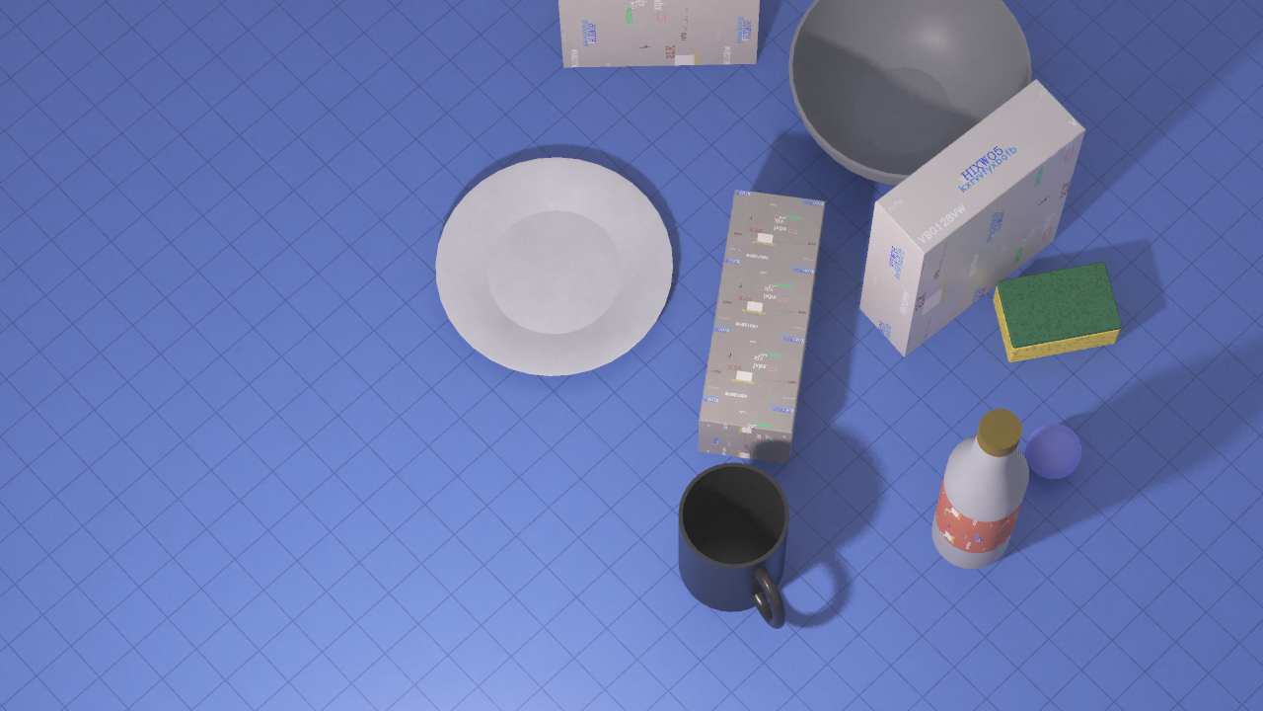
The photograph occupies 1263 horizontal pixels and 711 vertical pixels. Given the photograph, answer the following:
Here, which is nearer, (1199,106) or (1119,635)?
(1119,635)

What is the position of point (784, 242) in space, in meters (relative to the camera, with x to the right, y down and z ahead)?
(0.119, -0.087, 2.352)

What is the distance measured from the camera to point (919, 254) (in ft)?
7.253

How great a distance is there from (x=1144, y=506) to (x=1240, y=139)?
1.069ft

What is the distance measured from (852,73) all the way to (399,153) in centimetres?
37.3

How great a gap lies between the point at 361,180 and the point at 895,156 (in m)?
0.431

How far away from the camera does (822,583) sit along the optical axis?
2.326 metres

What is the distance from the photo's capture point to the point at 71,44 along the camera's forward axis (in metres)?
2.504

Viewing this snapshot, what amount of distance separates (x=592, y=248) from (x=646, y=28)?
0.593 ft

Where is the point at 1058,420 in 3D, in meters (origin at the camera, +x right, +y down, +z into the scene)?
(0.333, 0.050, 2.372)

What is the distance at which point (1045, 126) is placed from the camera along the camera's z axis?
223.7cm

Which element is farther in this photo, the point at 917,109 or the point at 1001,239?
the point at 917,109

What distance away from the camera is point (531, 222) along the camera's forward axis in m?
2.435

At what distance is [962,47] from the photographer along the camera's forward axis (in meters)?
2.467

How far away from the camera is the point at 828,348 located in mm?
2397

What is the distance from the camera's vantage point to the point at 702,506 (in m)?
2.306

